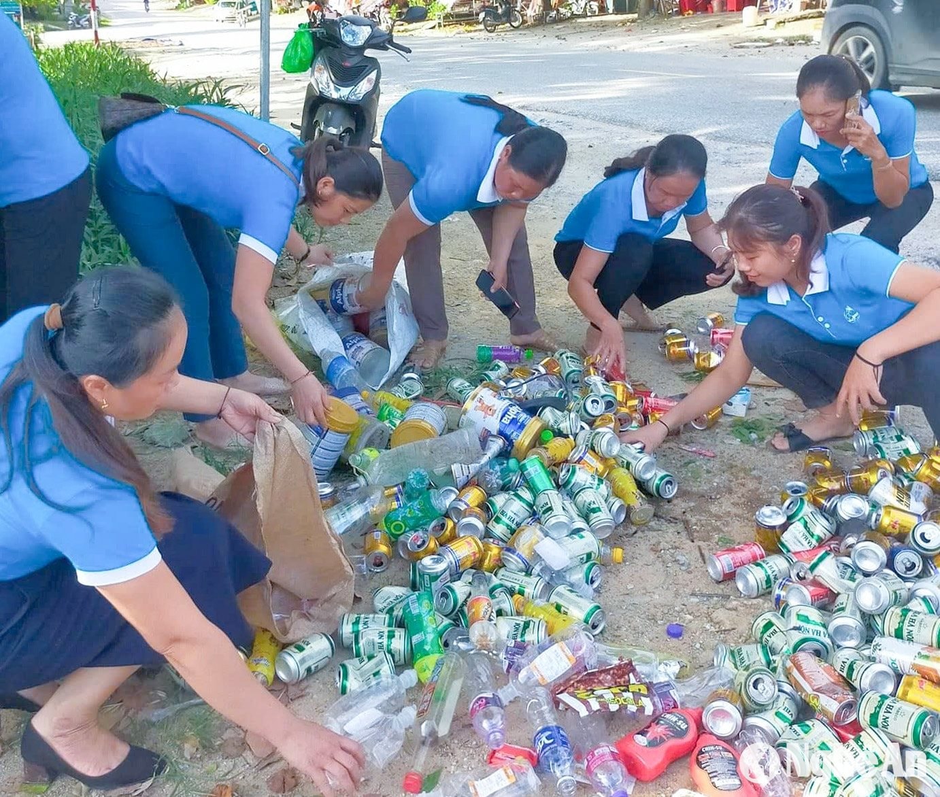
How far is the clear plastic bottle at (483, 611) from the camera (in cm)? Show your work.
Edges: (475, 572), (486, 650)
True size: about 21.9 cm
Size in pixels = sqrt((486 - 475)^2 + (650 - 572)^2) = 79 px
Focal length: about 890 px
Depth = focal length * true size / size in pixels = 890 * 21.9 / 79 = 246.7 cm
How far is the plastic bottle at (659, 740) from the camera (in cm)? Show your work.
Edges: (620, 758), (702, 710)
True size: about 22.2 cm
Size in pixels = sqrt((702 - 620)^2 + (758 - 710)^2) = 95 px
Depth = focal length * true size / size in pixels = 890 * 22.2 / 95 = 208.0 cm
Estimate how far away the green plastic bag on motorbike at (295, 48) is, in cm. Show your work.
Edges: (308, 23), (293, 73)
True size: about 37.0 cm
Size in pixels = sqrt((308 - 293)^2 + (73 - 23)^2) = 52 px
Depth = focal length * true size / size in pixels = 890 * 37.0 / 52 = 633.3 cm
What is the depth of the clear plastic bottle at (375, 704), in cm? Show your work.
Edges: (324, 724), (416, 678)
True size: about 27.0 cm
Size in pixels = sqrt((416 - 324)^2 + (724 - 678)^2) = 103 px
Depth = focal length * true size / size in pixels = 890 * 27.0 / 103 = 233.3 cm
